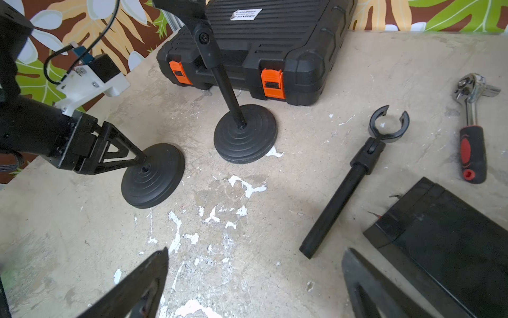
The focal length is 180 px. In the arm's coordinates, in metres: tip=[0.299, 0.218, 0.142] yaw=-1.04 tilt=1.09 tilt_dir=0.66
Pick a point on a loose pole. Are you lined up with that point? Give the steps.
Loose pole: pixel (343, 190)
Spot straight below the gripper: (282, 277)
Error right in the image ~ 0.081 m
Error up in the image ~ 0.078 m
Image right, in the arm's axes = (cos(yaw), sin(yaw)) = (cos(-1.04), sin(-1.04)) = (0.506, -0.862)
Image up, in the arm's axes = (-sin(yaw), cos(yaw)) = (0.862, 0.506)
Move = error right * image right + error up * image up = 0.081 * (0.506, -0.862) + 0.078 * (0.862, 0.506) = (0.108, -0.030) m
New position = tip + move = (0.299, 0.218) + (0.108, -0.030) = (0.407, 0.188) m
Length of the move = sqrt(0.108**2 + (-0.030)**2) = 0.112 m
Lined up (within 0.02 m)? 0.112 >= 0.02, so no
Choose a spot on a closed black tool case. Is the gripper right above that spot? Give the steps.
Closed black tool case: pixel (275, 40)
Spot straight below the gripper: (282, 277)
Error right in the image ~ 0.026 m, after correcting for the viewing angle (in raw pixels, the point is left of the landing spot)
Error up in the image ~ 0.306 m
Image right, in the arm's axes = (cos(yaw), sin(yaw)) = (cos(-1.04), sin(-1.04)) = (0.506, -0.862)
Image up, in the arm's axes = (-sin(yaw), cos(yaw)) = (0.862, 0.506)
Move = error right * image right + error up * image up = 0.026 * (0.506, -0.862) + 0.306 * (0.862, 0.506) = (0.277, 0.132) m
New position = tip + move = (0.299, 0.218) + (0.277, 0.132) = (0.576, 0.350) m
Length of the move = sqrt(0.277**2 + 0.132**2) = 0.307 m
Lined up (within 0.02 m)? 0.307 >= 0.02, so no
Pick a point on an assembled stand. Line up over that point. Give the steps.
Assembled stand: pixel (244, 135)
Spot straight below the gripper: (282, 277)
Error right in the image ~ -0.040 m
Error up in the image ~ 0.180 m
Image right, in the arm's axes = (cos(yaw), sin(yaw)) = (cos(-1.04), sin(-1.04)) = (0.506, -0.862)
Image up, in the arm's axes = (-sin(yaw), cos(yaw)) = (0.862, 0.506)
Move = error right * image right + error up * image up = -0.040 * (0.506, -0.862) + 0.180 * (0.862, 0.506) = (0.135, 0.126) m
New position = tip + move = (0.299, 0.218) + (0.135, 0.126) = (0.434, 0.344) m
Length of the move = sqrt(0.135**2 + 0.126**2) = 0.185 m
Already lined up (within 0.02 m)? 0.185 >= 0.02, so no
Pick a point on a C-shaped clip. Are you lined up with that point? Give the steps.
C-shaped clip: pixel (389, 125)
Spot straight below the gripper: (282, 277)
Error right in the image ~ 0.170 m
Error up in the image ~ 0.173 m
Image right, in the arm's axes = (cos(yaw), sin(yaw)) = (cos(-1.04), sin(-1.04)) = (0.506, -0.862)
Image up, in the arm's axes = (-sin(yaw), cos(yaw)) = (0.862, 0.506)
Move = error right * image right + error up * image up = 0.170 * (0.506, -0.862) + 0.173 * (0.862, 0.506) = (0.235, -0.059) m
New position = tip + move = (0.299, 0.218) + (0.235, -0.059) = (0.534, 0.159) m
Length of the move = sqrt(0.235**2 + (-0.059)**2) = 0.242 m
Lined up (within 0.02 m)? 0.242 >= 0.02, so no
